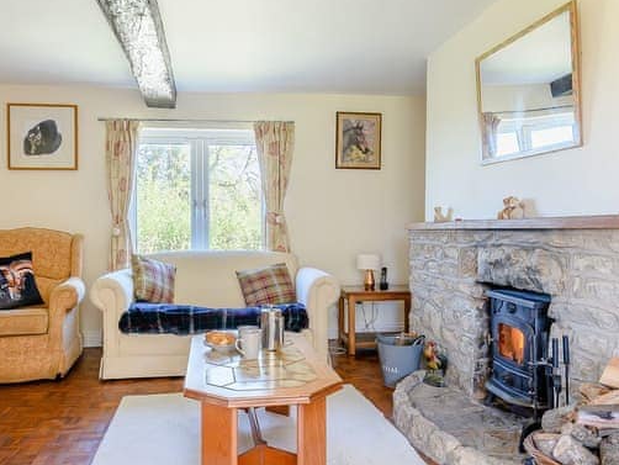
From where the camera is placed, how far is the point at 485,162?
305 cm

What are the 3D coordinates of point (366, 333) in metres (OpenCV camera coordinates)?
(0.50, 0.94, 4.79)

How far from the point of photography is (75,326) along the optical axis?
12.2ft

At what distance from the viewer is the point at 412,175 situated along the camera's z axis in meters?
4.99

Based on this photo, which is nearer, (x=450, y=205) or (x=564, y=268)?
(x=564, y=268)

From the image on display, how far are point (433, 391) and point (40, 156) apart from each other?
11.9ft

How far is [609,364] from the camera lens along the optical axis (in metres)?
2.02

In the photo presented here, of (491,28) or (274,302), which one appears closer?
(491,28)

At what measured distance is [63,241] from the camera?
12.6ft

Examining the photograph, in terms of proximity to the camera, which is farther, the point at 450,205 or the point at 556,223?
the point at 450,205

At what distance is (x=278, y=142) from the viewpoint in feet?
14.8

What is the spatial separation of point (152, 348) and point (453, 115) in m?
2.63

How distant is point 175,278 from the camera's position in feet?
13.0

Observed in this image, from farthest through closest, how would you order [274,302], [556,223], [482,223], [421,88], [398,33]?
[421,88]
[274,302]
[398,33]
[482,223]
[556,223]

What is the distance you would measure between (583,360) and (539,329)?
260 millimetres

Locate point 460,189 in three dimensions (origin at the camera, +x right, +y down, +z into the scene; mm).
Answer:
(956, -292, 3369)

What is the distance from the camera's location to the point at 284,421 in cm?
279

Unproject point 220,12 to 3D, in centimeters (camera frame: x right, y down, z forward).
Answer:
(-53, -128, 272)

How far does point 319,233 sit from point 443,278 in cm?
164

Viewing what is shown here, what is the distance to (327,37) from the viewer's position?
3220 millimetres

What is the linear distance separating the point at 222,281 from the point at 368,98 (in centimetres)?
228

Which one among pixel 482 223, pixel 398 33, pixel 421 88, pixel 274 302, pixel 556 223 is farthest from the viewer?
pixel 421 88

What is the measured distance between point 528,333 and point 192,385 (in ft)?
5.34
